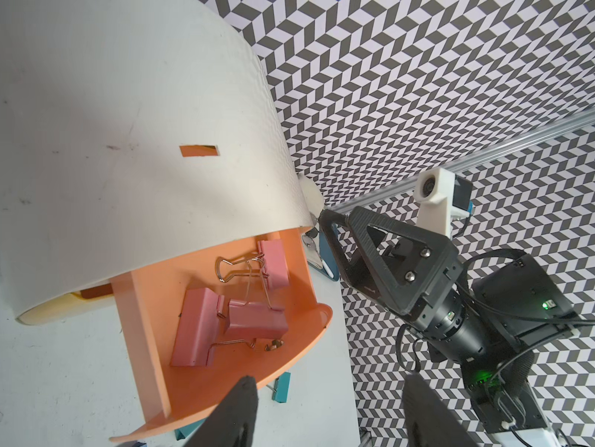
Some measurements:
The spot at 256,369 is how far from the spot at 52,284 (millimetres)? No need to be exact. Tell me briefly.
Looks like 132 mm.

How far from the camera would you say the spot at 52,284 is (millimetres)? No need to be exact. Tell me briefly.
Approximately 148 mm.

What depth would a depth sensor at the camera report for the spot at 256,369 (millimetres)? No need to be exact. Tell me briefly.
Depth: 183 mm.

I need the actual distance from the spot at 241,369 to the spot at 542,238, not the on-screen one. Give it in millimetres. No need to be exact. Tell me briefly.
Close to 825 mm.

